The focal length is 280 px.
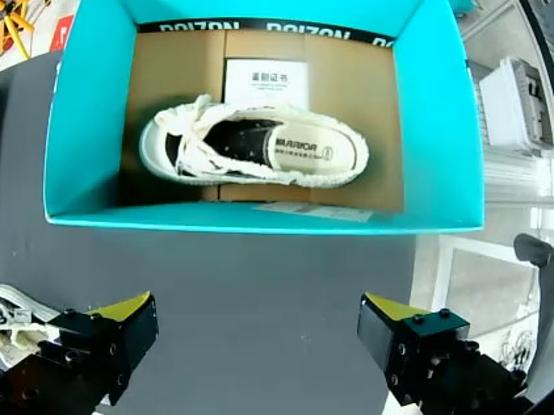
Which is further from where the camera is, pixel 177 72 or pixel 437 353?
pixel 177 72

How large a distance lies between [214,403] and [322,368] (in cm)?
18.0

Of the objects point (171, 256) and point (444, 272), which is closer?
point (171, 256)

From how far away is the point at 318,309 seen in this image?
1.177ft

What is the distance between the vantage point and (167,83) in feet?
1.091

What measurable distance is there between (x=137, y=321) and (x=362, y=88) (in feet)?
1.234

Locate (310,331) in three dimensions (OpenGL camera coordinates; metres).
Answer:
(0.048, -0.173, -0.359)

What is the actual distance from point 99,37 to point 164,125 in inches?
5.68

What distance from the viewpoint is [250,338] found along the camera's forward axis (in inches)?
13.91

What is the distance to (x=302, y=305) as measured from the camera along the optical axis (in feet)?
1.171

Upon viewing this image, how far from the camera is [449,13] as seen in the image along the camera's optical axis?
20.5 cm

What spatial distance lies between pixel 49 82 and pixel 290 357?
598mm

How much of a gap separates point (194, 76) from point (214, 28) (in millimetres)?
80

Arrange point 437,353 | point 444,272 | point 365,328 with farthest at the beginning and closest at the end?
point 444,272, point 365,328, point 437,353

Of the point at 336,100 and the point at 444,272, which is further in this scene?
the point at 444,272

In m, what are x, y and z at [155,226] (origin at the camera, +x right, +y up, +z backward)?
(-0.087, -0.014, -0.187)

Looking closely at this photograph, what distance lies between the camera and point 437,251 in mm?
413

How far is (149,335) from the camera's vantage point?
3.99 inches

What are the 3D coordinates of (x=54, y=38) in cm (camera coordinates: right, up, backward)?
(-119.5, 92.3, -92.4)

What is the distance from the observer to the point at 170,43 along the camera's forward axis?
328 mm

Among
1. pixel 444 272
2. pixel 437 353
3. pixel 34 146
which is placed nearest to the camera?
pixel 437 353

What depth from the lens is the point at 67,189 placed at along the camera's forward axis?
213 millimetres

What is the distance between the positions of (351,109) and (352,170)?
0.100 meters
